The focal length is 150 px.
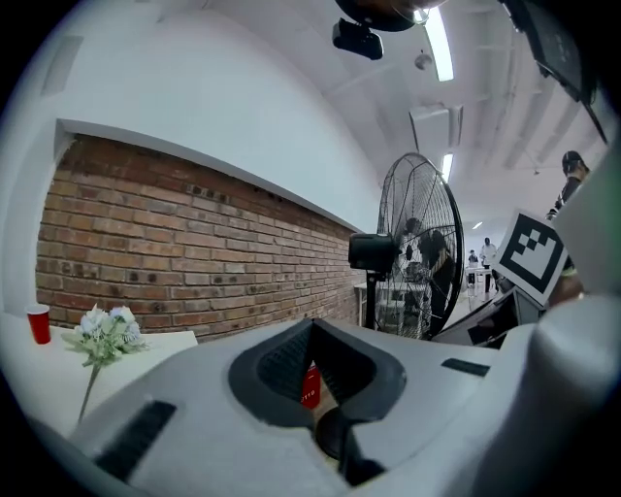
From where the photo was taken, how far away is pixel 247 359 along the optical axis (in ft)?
0.179

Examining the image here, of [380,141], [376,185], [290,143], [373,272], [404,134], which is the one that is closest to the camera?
[373,272]

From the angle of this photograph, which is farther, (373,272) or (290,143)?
(290,143)

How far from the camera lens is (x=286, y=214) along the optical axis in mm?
1004

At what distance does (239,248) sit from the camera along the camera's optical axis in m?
0.724

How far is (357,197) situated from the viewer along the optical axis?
5.672ft

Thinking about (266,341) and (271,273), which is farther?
(271,273)

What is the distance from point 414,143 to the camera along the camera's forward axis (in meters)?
1.958

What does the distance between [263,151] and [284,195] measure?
294 millimetres

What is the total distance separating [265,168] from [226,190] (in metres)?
0.237

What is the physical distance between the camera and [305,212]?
115.6 cm

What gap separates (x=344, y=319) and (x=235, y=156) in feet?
5.649

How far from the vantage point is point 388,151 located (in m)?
2.350

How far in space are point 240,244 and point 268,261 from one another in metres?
0.202

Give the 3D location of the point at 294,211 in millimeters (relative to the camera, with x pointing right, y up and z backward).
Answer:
(-121, 274, -1067)

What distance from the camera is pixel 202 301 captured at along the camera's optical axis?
1.807 ft

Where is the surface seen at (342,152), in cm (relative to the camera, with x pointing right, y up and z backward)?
(36.6, 111.3, -151.9)

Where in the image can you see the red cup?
(39,324)
